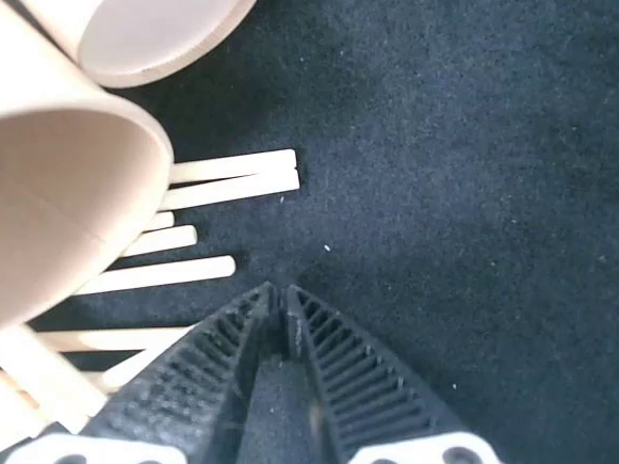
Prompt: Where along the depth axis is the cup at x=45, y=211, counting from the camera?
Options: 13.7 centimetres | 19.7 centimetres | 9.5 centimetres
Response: 13.7 centimetres

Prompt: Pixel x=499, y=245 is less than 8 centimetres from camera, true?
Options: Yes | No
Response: No

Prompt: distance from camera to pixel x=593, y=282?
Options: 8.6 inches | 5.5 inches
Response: 5.5 inches

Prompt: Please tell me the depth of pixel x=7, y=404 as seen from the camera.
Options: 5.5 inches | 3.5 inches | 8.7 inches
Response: 5.5 inches

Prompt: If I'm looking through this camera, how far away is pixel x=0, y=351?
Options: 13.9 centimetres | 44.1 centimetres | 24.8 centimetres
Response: 13.9 centimetres

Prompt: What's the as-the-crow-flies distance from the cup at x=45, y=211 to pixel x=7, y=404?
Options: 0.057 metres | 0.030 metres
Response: 0.057 metres

